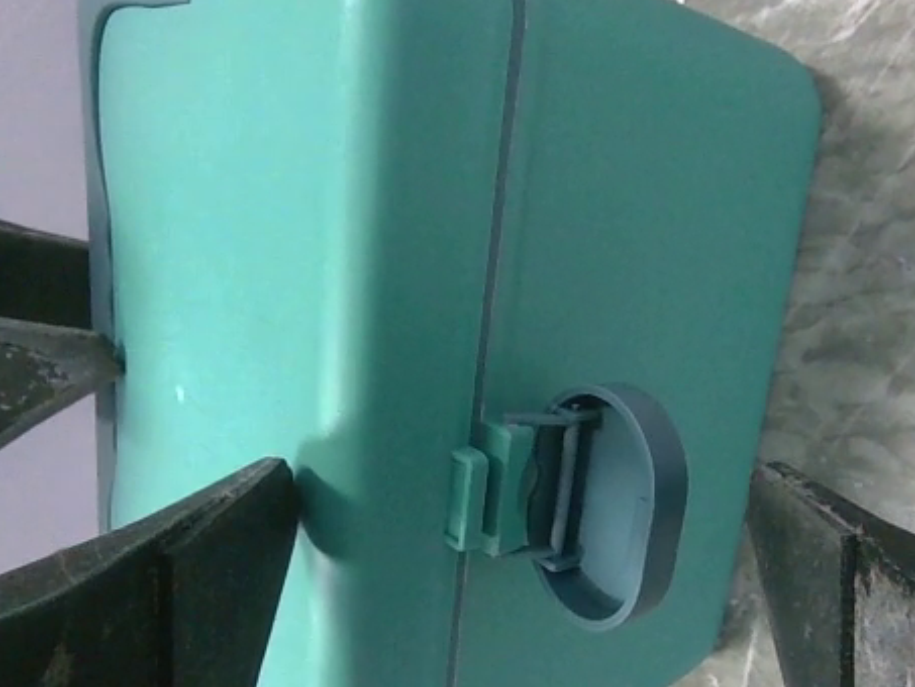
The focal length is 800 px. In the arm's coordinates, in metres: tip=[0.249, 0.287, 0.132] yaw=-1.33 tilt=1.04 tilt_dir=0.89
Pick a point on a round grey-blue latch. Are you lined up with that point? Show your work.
Round grey-blue latch: at (604, 516)
Where the gripper would land if lowered straight down: (588, 456)
Error right in the image: about 0.003 m
Error up in the image: about -0.011 m
Image right, in the arm's axes = (cos(yaw), sin(yaw)) = (cos(-1.33), sin(-1.33)) = (0.238, -0.971)
Image up, in the arm's axes = (-sin(yaw), cos(yaw)) = (0.971, 0.238)
Move = error right * image right + error up * image up = 0.003 * (0.238, -0.971) + (-0.011) * (0.971, 0.238) = (-0.010, -0.006) m
New position = tip + move = (0.249, 0.287) + (-0.010, -0.006) = (0.239, 0.281) m
Distance to move = sqrt((-0.010)^2 + (-0.006)^2) = 0.012 m
Lined up (within 0.02 m)? 0.012 < 0.02, so yes
